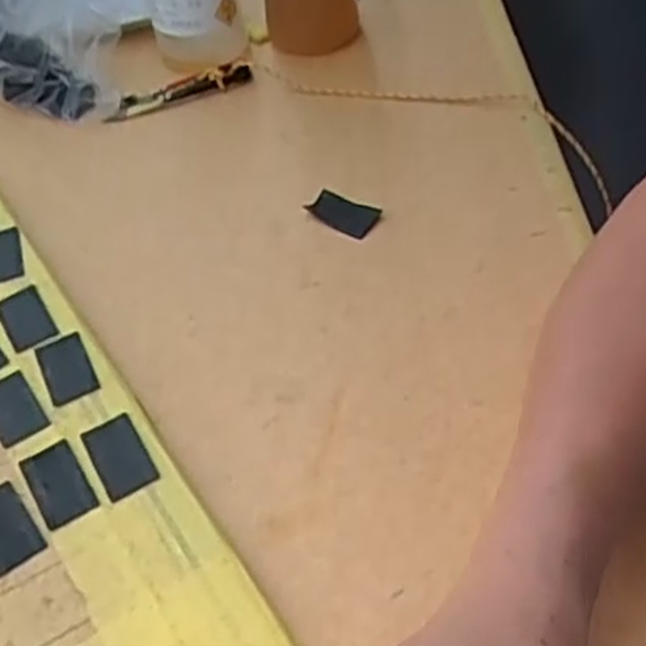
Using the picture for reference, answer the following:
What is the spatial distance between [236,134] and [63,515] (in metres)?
0.29

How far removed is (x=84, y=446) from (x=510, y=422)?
0.19 metres

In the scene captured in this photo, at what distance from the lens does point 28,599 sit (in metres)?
0.35

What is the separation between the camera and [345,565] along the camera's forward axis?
356 mm

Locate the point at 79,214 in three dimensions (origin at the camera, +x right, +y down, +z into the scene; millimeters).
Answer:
(-145, -65, 522)

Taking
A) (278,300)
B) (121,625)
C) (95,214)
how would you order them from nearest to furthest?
(121,625) < (278,300) < (95,214)

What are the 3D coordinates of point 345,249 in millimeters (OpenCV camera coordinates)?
(12, -41, 486)

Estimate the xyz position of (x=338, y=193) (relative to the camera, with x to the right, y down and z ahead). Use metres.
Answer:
(0.009, -0.077, 0.518)

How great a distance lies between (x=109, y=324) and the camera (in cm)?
46.3

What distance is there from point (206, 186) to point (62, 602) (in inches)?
10.66

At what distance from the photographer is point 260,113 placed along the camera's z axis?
58.2 centimetres

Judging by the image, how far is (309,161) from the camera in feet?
1.79

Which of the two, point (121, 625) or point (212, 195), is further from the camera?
point (212, 195)

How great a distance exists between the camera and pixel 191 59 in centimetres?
62.1

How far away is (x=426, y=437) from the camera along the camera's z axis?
0.39 m

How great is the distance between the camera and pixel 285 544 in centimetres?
36.5

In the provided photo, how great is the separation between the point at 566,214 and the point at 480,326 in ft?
0.31

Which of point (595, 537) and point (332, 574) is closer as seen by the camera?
point (595, 537)

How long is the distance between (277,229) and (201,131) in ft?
0.37

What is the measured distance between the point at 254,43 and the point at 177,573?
0.44 meters

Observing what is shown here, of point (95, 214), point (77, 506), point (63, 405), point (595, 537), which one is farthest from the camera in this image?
point (95, 214)

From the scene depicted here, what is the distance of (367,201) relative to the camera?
512 millimetres
